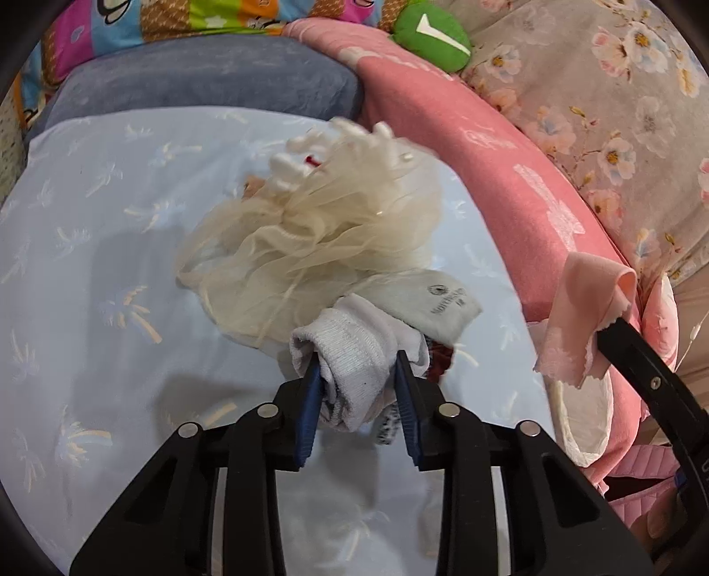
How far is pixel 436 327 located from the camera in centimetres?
15.0

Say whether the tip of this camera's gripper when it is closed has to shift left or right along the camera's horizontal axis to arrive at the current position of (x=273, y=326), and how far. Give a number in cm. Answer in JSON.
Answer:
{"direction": "left", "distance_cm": 5.6}

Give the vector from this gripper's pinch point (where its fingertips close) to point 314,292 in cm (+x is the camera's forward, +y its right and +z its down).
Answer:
(4.7, -3.0, -3.3)

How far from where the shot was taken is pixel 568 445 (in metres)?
0.209

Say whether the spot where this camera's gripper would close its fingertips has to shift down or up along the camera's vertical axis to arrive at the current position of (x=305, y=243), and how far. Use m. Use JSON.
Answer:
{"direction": "up", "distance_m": 0.062}

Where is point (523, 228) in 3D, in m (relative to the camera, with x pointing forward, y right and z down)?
(0.394, 0.275, -0.102)

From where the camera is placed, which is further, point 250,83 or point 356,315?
point 250,83

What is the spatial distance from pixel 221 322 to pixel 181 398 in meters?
0.055

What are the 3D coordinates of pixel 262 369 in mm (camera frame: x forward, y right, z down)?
(154, -60, 49)

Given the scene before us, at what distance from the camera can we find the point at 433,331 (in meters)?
0.149

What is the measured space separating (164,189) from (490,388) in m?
0.340

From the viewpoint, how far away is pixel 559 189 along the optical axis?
56.7 centimetres

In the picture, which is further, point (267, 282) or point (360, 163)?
point (267, 282)

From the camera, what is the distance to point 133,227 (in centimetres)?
15.3

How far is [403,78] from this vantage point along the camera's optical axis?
46.4 centimetres

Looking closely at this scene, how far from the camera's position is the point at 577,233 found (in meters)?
0.470

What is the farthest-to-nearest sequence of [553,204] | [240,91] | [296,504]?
[553,204] > [240,91] > [296,504]

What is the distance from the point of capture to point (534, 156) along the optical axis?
0.615 meters

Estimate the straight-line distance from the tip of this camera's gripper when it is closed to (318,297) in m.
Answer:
0.061

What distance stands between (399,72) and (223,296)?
2.037ft

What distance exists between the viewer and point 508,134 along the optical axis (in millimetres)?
602

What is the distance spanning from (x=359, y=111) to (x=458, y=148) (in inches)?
12.20

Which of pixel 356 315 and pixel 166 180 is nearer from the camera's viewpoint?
pixel 356 315

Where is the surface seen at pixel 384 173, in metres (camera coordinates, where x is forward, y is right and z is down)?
(0.153, 0.014, -0.070)

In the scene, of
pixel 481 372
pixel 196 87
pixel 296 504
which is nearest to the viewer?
pixel 296 504

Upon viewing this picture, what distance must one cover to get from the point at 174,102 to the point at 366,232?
41.9 cm

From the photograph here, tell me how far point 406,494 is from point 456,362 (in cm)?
11.7
